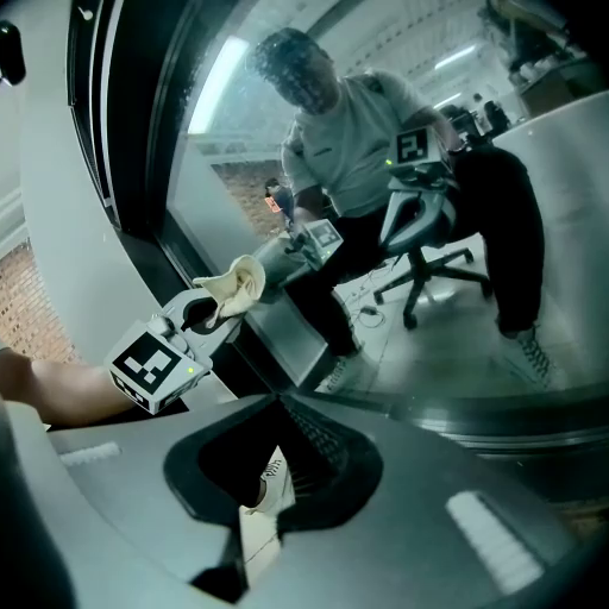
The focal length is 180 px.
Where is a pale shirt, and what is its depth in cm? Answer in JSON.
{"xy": [344, 143], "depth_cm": 42.4}
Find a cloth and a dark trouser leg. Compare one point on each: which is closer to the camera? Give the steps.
Cloth: pixel (236, 290), depth ≈ 23.4 cm
Dark trouser leg: pixel (312, 293), depth ≈ 60.0 cm
Depths: 23.4 < 60.0
Closer: cloth
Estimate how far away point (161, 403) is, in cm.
14.2
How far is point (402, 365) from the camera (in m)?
0.58
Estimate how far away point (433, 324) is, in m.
0.62
